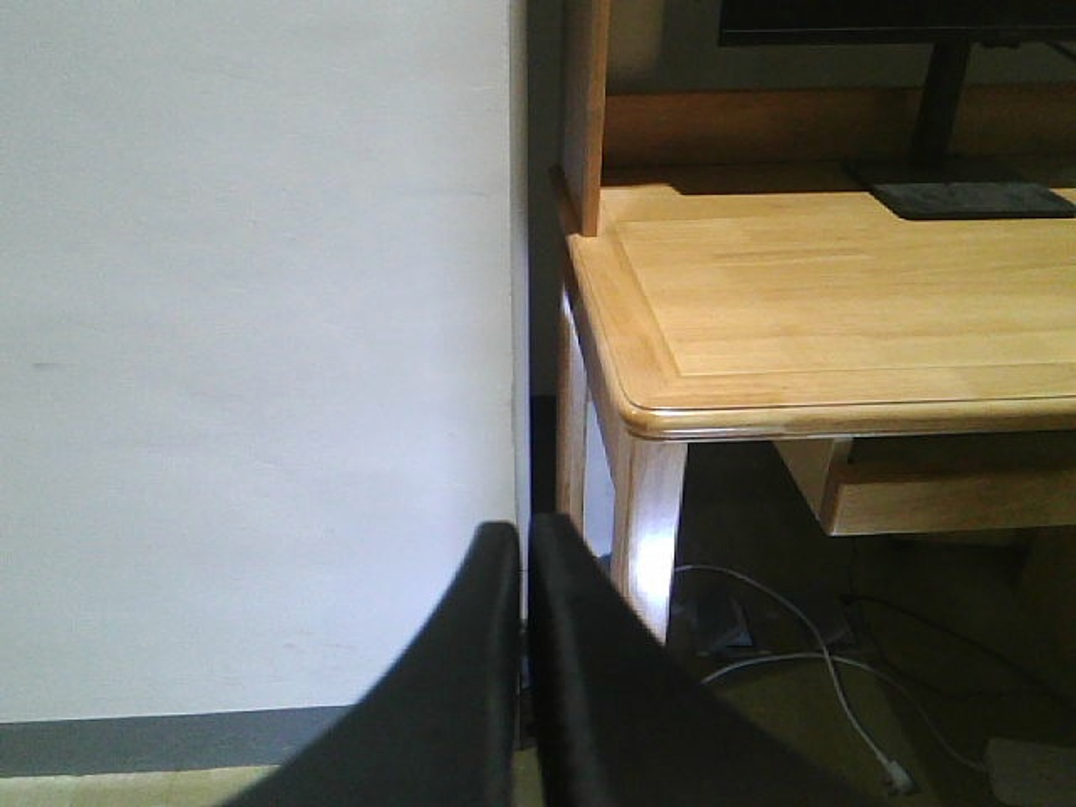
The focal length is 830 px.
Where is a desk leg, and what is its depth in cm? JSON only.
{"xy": [648, 478], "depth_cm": 55.8}
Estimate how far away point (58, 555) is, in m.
0.905
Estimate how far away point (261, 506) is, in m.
0.889
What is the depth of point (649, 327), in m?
0.607
